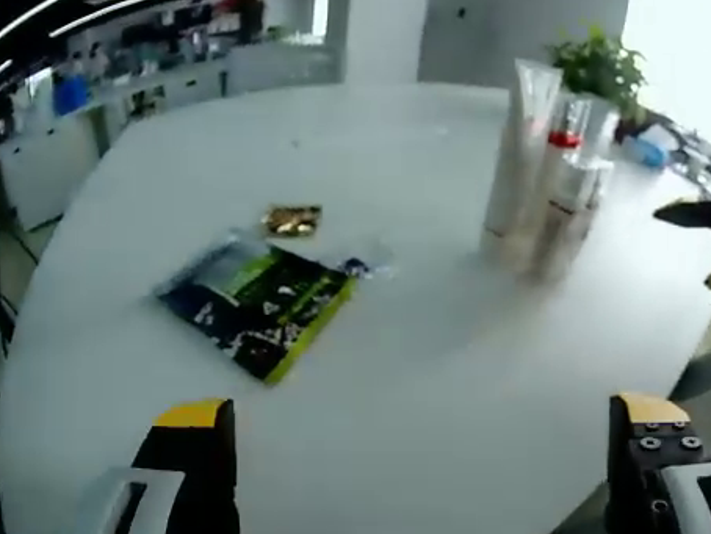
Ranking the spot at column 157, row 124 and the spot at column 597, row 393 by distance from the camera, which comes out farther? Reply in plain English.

Depth comparison of the spot at column 157, row 124 and the spot at column 597, row 393: the farther is the spot at column 157, row 124.

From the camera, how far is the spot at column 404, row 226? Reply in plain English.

The range from the camera to the spot at column 404, row 226 is 34.5 centimeters.

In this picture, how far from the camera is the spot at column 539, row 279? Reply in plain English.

The distance between the camera and the spot at column 539, row 279 comes out to 27.9 centimeters.

